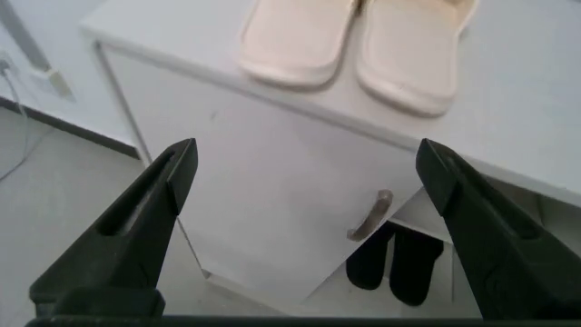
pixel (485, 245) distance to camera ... 8.3 cm
